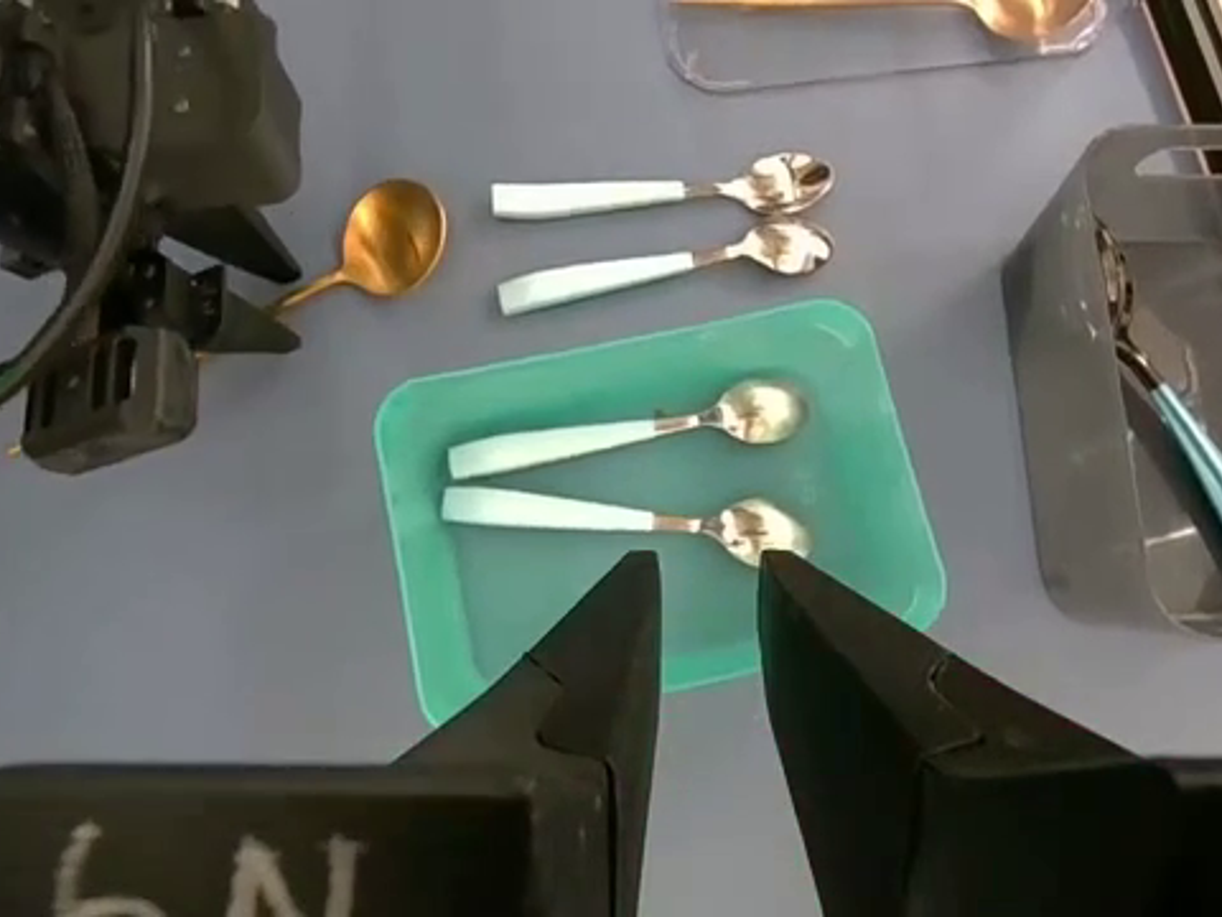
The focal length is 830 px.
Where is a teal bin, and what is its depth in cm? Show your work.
Position in the image: (490, 582)
Opposite edges: (623, 340), (691, 685)
Span in the image = sqrt((691 - 623)^2 + (685 - 340)^2) = 352 px
Real span ≈ 14.1 cm
Distance = focal length * real span / span in the image = 830 * 14.1 / 352 = 33.2 cm
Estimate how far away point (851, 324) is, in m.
0.31
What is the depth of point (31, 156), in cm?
23.3
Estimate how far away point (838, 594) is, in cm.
9.0
